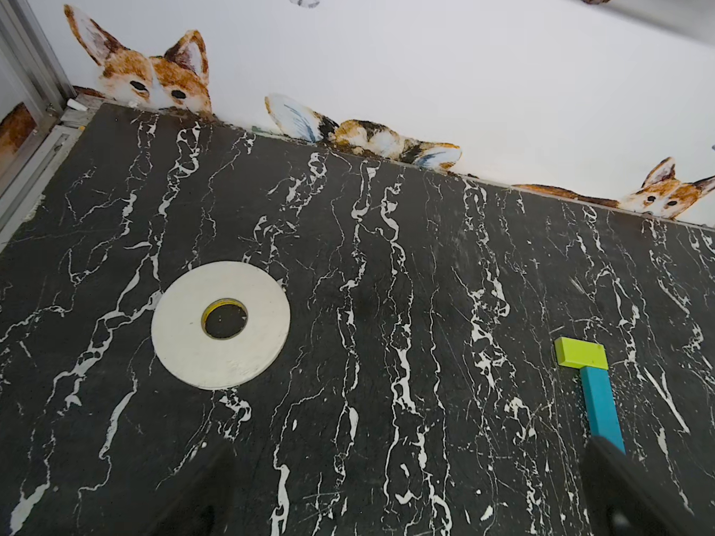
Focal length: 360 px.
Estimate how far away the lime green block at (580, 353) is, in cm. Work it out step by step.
Real size ≈ 6.5 cm
Edges: (555, 350), (606, 358)
Size in the image = √((606 - 555)² + (358 - 350)²) = 52 px
Distance = focal length · real size / size in the image = 360 · 6.5 / 52 = 45.0 cm
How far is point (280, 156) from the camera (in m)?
0.48
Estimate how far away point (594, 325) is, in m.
0.48
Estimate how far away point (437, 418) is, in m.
0.36
